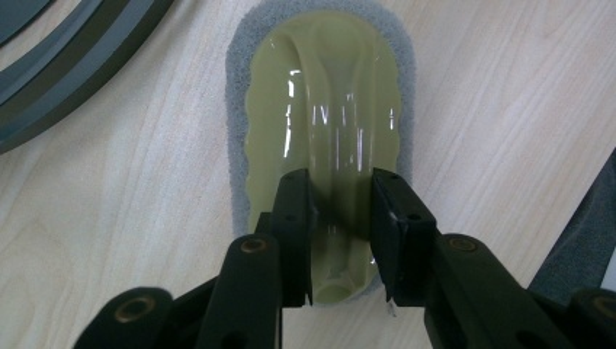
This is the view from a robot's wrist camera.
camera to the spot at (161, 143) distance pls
Roughly 14.7 cm
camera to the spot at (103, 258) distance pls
Roughly 15.5 cm
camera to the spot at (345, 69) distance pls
Roughly 9.9 cm
